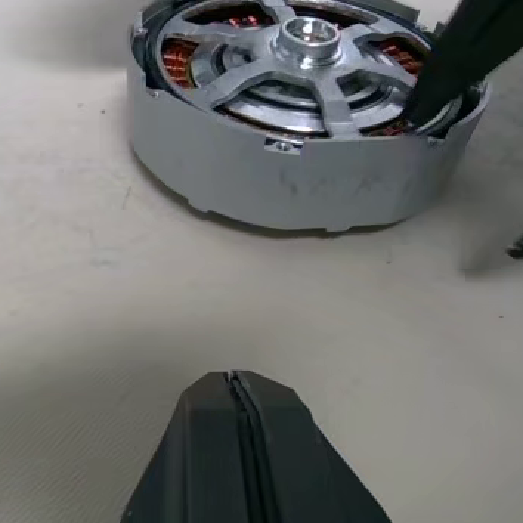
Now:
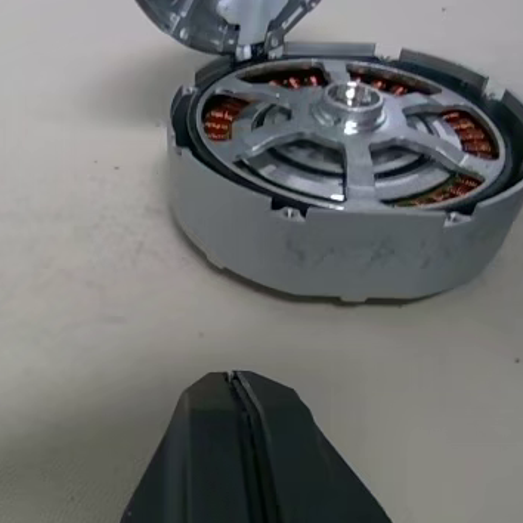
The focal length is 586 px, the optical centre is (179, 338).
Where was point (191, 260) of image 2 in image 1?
[180, 207]
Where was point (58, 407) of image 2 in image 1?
[46, 349]
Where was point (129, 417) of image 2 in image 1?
[119, 361]
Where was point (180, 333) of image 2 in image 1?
[170, 279]
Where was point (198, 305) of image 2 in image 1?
[188, 252]
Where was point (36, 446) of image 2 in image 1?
[24, 388]
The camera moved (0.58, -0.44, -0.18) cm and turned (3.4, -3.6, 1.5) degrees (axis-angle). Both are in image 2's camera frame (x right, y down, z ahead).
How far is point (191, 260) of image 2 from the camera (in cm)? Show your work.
Same point in image 1: (180, 207)
Lens distortion: small
Without the rotation = (180, 207) rotated by (-3.4, 3.6, -1.5) degrees = (214, 242)
Shift in x = 214 - 191 = 23 px
Pixels from centre = 214 - 179 = 35 px
Depth = (focal length * move right - pixels from centre * move ahead) / shift = (586 * 0.58 - 35 * (-0.18)) / 23 = (339.88 - (-6.3)) / 23 = 346.18 / 23 = 15.1 cm
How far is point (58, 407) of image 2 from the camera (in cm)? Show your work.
Same point in image 1: (46, 349)
Lens distortion: small
Without the rotation = (46, 349) rotated by (-3.4, 3.6, -1.5) degrees = (85, 387)
Shift in x = 85 - 58 = 27 px
Pixels from centre = 85 - 179 = -94 px
Depth = (focal length * move right - pixels from centre * move ahead) / shift = (586 * 0.58 - (-94) * (-0.18)) / 27 = (339.88 - 16.92) / 27 = 322.96 / 27 = 12.0 cm
